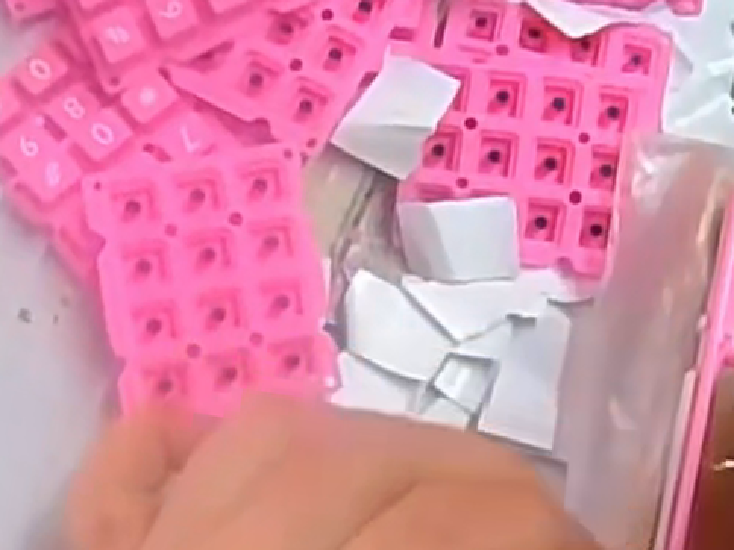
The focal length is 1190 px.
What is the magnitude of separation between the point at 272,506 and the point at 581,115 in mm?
140

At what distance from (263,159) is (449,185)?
0.162ft

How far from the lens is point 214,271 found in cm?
27.6

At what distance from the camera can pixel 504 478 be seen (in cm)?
20.9

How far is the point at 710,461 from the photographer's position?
0.837 ft

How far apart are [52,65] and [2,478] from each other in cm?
10.3

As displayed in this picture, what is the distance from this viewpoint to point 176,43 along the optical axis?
11.25 inches

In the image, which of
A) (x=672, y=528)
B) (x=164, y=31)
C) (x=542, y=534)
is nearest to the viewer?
(x=542, y=534)

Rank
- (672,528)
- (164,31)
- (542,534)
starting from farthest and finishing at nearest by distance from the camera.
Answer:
1. (164,31)
2. (672,528)
3. (542,534)

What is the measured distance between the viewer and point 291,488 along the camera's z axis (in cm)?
20.7

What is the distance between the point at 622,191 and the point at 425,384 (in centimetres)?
6.8

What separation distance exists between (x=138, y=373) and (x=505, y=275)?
94 mm

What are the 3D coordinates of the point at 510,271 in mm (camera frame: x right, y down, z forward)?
(36, -1, 299)

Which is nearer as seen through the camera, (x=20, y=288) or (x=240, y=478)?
(x=240, y=478)

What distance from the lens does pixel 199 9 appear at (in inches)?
11.20

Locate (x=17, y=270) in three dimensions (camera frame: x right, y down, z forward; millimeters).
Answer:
(-87, -1, 294)

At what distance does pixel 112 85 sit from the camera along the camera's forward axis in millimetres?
288

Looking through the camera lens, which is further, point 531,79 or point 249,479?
point 531,79

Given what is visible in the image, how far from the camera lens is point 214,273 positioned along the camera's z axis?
27.6 centimetres

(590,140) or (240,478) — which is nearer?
(240,478)

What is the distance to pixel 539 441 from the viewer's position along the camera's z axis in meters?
0.287

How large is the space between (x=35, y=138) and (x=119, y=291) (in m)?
0.051

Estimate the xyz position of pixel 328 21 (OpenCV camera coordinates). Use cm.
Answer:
(-1.0, -6.2, 29.0)
